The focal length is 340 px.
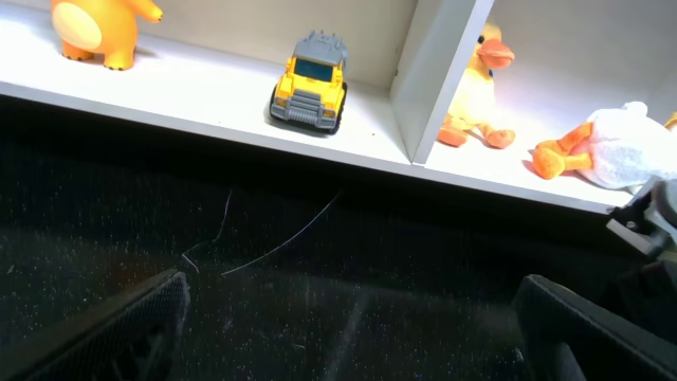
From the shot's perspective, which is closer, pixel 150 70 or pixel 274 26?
pixel 150 70

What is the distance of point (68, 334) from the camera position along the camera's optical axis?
0.063m

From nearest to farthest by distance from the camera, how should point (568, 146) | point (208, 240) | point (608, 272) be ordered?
point (208, 240), point (568, 146), point (608, 272)

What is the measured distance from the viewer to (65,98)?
271 millimetres

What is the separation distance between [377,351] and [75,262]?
23.4 cm

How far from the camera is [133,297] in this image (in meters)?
0.086

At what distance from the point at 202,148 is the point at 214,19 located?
159 millimetres

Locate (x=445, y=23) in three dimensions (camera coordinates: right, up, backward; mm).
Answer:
(95, 138, -282)

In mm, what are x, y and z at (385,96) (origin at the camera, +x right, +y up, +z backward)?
(68, 118, -431)

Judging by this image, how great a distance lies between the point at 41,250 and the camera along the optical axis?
25.6 cm

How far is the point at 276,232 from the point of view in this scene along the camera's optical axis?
0.328 metres

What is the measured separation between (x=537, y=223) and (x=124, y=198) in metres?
0.481

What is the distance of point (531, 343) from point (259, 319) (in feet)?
0.667

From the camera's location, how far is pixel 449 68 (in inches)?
10.10

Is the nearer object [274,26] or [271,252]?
[271,252]

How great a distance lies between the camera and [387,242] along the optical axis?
352 mm

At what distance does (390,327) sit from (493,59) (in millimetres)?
278

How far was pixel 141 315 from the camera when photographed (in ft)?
0.274

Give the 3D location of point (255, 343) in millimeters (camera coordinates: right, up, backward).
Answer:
(-52, -105, -236)

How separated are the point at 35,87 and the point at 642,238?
1.541 feet

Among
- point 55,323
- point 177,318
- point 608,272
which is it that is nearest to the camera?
point 177,318

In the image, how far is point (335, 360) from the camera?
0.239 m

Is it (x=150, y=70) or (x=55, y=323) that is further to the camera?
(x=150, y=70)
